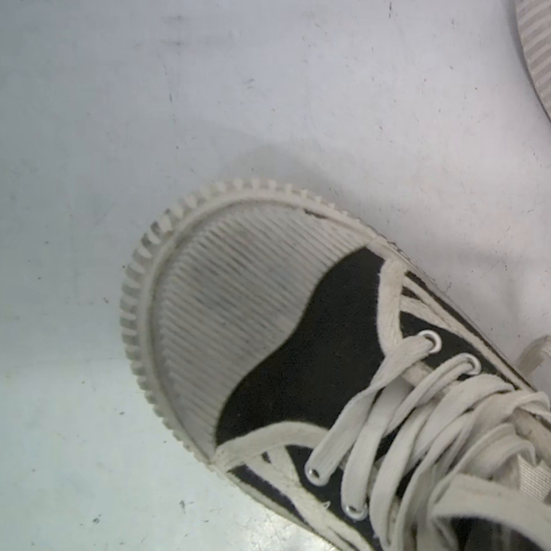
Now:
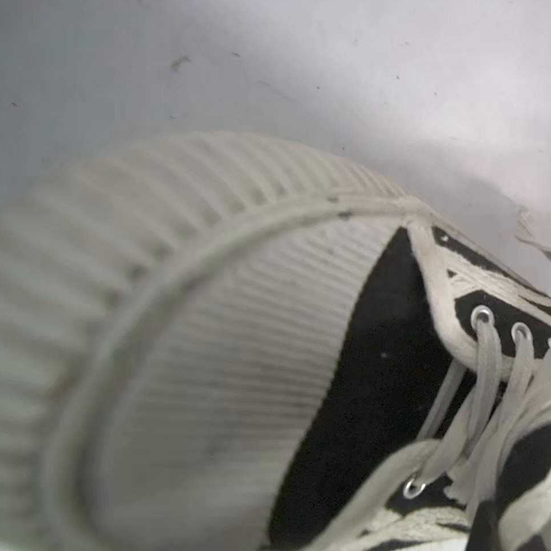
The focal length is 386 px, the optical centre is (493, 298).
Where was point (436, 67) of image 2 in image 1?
out of view
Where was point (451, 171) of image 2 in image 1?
out of view
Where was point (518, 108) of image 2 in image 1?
out of view
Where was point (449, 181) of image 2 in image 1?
out of view
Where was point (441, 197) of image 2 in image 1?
out of view
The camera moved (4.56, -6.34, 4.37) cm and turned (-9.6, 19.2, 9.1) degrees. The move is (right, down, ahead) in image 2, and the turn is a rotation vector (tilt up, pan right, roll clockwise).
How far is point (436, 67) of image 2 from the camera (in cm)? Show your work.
Match in image 1: out of view, so can't triangulate
Depth by eye ≈ 18.3 cm
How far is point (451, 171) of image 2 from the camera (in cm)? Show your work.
Match in image 1: out of view, so can't triangulate
Depth by eye ≈ 19.6 cm
